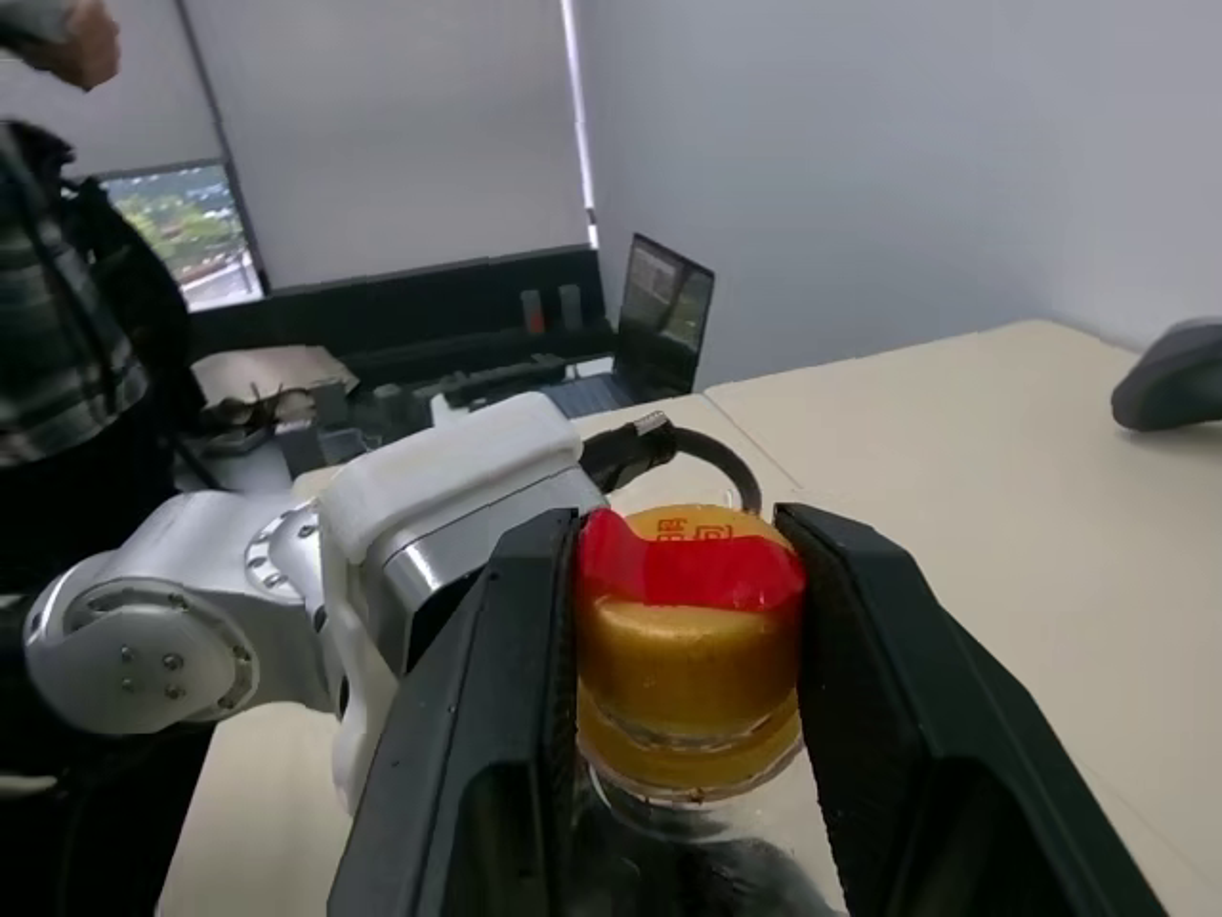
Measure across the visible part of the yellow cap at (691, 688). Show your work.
Physical span ≈ 3.7 cm
Edges: (691, 507), (691, 801)
Span in pixels = 801 - 507 = 294 px
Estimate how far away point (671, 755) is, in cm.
9.0
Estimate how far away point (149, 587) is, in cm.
20.5
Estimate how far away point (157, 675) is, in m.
0.212
